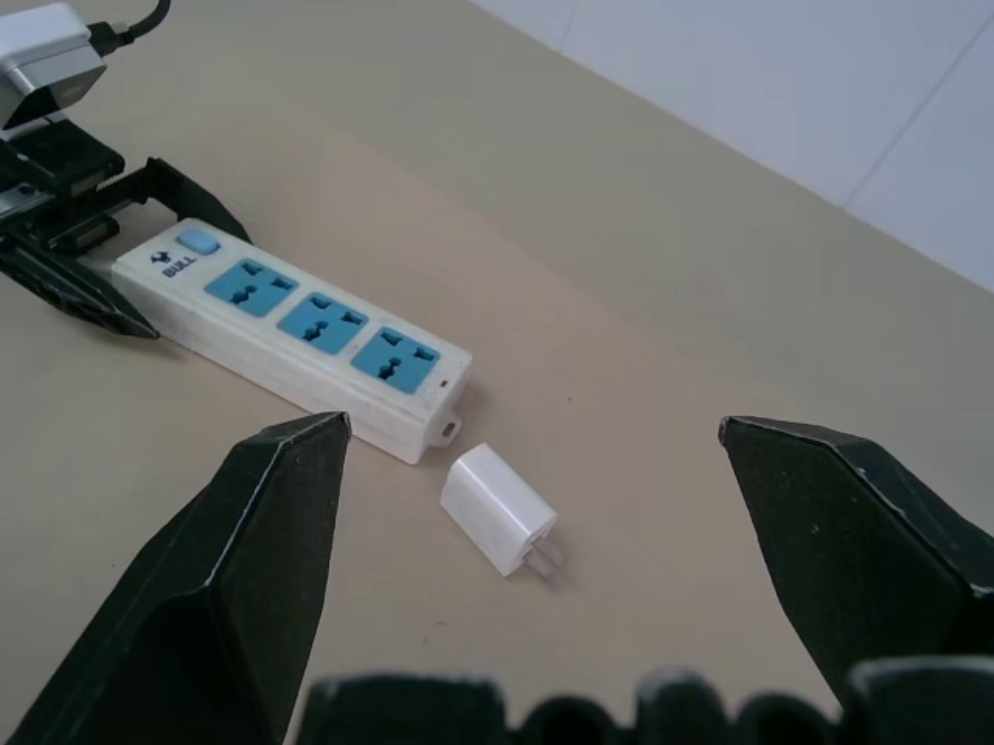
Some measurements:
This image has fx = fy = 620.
check: width of the power strip < 13 cm?
Answer:
yep
Which of the white charger seen at (502, 512) or the blue switch seen at (194, 239) is the shorter distance from the camera? Answer in a sentence.
Answer:
The white charger is nearer the lens.
Let me know the length of the power strip. Give it in centimetres. Answer in a sentence.
Answer:
It's 17.5 cm long.
Find the distance between the power strip and the camera. Give it in centimetres. Tell me briefly.
Answer:
Approximately 28.9 cm.
